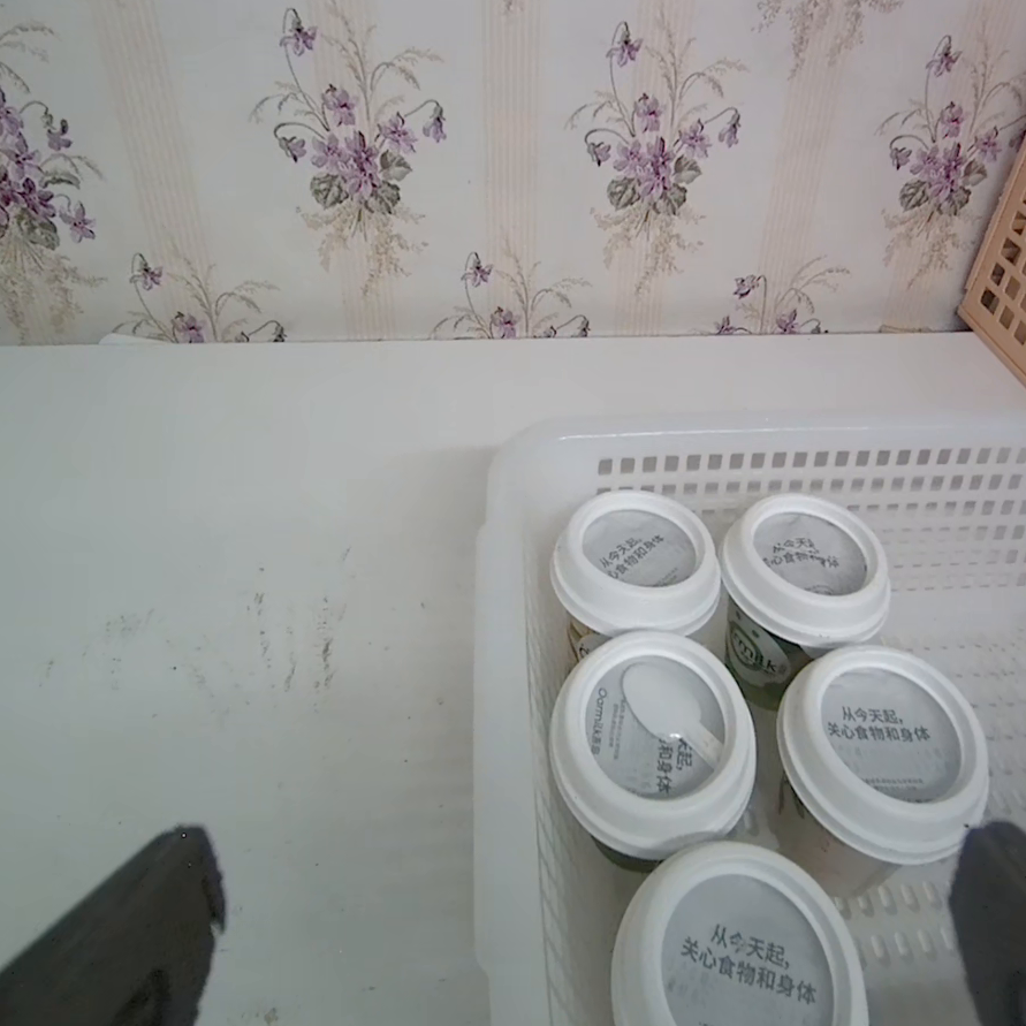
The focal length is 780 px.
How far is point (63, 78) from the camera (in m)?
0.48
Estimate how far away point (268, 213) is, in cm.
54.4
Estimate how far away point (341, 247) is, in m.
0.56
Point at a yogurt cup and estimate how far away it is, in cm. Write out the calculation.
Location: (738, 982)
Edges: (610, 982), (863, 982)
Apparent size = 863 - 610 = 253 px
Real size ≈ 6.9 cm
Depth = focal length · real size / apparent size = 780 · 6.9 / 253 = 21.3 cm
